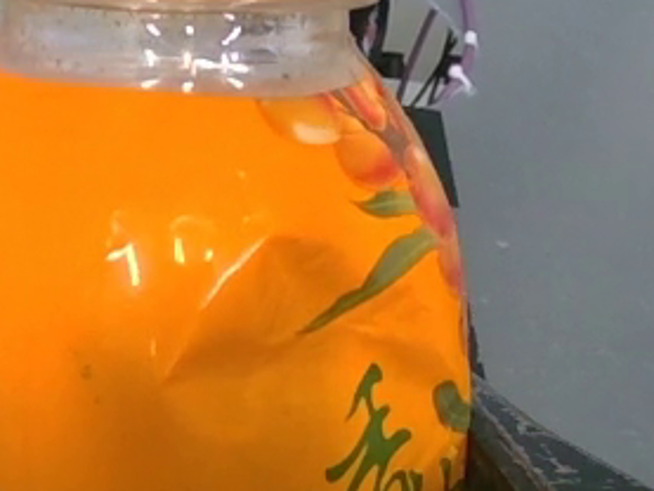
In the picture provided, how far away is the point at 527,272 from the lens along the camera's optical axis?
574 millimetres

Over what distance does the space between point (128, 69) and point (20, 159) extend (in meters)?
0.012

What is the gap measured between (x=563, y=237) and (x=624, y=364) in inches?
3.14

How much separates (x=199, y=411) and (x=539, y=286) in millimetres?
506

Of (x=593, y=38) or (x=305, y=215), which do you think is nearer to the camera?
(x=305, y=215)

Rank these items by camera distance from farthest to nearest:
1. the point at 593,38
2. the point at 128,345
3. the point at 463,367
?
1. the point at 593,38
2. the point at 463,367
3. the point at 128,345

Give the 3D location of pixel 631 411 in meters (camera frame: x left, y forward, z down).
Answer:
(-0.159, 0.553, 0.087)

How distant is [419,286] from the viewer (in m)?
0.096

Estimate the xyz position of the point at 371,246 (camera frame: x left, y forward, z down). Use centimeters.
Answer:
(-0.4, 9.0, 0.0)

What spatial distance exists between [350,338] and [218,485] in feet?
0.056

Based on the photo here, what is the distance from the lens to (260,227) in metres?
0.083

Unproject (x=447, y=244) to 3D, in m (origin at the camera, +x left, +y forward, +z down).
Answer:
(-0.012, 0.102, 0.000)

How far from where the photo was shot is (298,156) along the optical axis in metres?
0.086

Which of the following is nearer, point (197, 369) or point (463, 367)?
point (197, 369)

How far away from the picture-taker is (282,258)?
8.4cm

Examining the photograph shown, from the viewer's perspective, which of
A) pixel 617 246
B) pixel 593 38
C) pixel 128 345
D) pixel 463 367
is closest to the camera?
pixel 128 345

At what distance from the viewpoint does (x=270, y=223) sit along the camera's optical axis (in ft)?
0.273

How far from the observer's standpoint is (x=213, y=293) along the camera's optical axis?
0.081 meters

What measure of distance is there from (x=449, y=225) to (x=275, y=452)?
31 millimetres

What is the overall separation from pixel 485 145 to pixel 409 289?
52.7cm

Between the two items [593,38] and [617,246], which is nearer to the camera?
[617,246]

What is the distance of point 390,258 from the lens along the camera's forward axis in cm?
9.2

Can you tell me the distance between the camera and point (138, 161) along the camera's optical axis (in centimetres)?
8.2
